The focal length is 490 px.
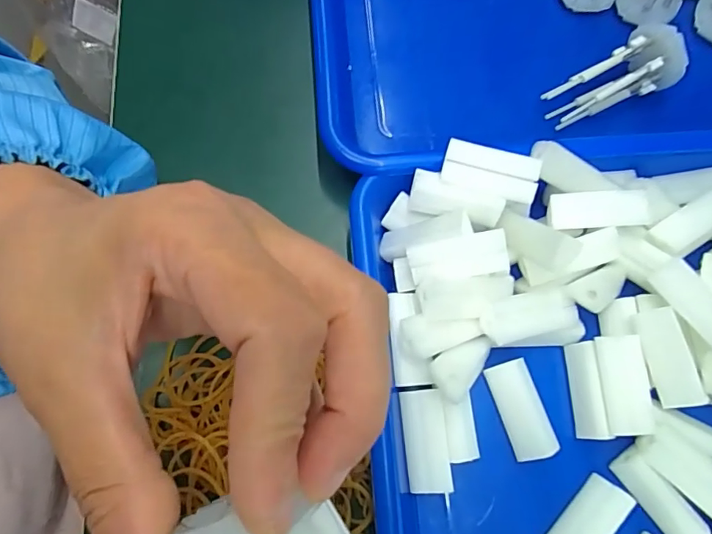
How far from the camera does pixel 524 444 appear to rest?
231 mm

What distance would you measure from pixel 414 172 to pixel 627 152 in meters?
0.115

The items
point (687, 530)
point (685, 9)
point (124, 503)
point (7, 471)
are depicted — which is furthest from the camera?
point (685, 9)

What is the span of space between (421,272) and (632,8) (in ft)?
0.757

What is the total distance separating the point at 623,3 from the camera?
30.9cm

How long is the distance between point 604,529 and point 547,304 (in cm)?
10.0

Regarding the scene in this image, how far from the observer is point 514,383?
0.779 ft

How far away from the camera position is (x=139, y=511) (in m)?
0.107

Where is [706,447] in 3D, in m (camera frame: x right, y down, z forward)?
(0.162, 0.084, 0.226)

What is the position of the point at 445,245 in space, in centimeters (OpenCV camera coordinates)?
(4.2, -1.0, 22.8)

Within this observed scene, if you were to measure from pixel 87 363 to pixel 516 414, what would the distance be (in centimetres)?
19.1

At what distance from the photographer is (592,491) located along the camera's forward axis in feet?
0.744

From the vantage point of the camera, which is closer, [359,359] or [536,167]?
[359,359]

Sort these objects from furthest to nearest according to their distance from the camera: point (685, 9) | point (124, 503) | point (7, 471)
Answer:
1. point (685, 9)
2. point (7, 471)
3. point (124, 503)

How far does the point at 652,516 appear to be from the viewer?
8.76 inches

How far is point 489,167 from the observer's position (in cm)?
23.5

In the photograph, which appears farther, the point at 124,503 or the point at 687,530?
the point at 687,530

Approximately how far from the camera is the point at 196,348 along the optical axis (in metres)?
0.250

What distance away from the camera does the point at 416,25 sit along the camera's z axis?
326mm

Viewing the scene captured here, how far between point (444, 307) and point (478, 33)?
0.667ft

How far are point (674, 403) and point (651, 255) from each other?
0.072 m

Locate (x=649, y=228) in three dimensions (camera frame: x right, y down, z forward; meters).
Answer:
(0.152, -0.020, 0.253)

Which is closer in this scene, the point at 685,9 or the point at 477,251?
the point at 477,251
